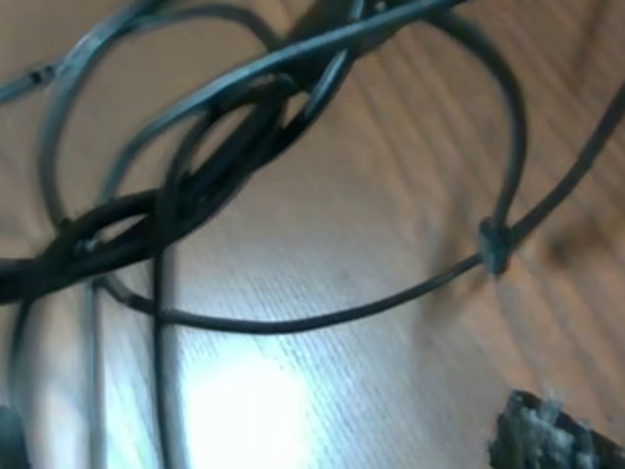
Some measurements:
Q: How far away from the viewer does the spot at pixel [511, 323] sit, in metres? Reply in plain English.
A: Its depth is about 0.247 m.
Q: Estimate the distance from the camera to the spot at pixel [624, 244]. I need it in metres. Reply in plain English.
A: Maybe 0.239 m.
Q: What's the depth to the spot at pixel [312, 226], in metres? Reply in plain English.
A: It's about 0.285 m away.
